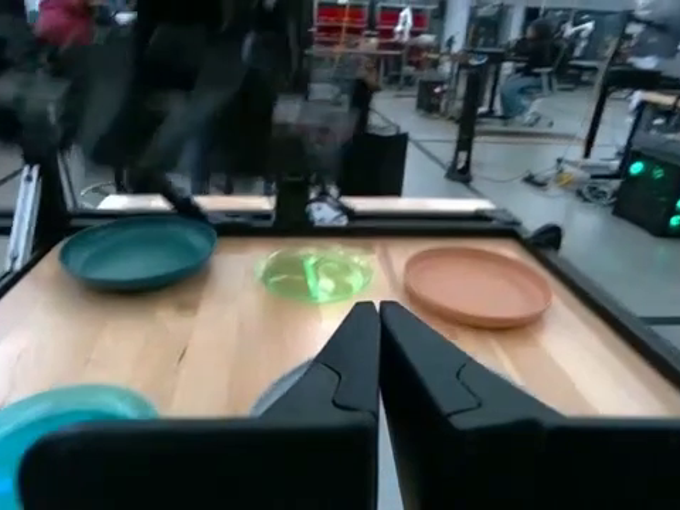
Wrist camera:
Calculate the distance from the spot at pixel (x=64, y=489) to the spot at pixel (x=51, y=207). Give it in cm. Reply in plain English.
About 74.9 cm apart.
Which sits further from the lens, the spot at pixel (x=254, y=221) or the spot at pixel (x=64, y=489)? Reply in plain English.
The farther one is the spot at pixel (x=254, y=221).
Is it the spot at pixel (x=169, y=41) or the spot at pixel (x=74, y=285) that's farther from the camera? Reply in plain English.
It's the spot at pixel (x=74, y=285).
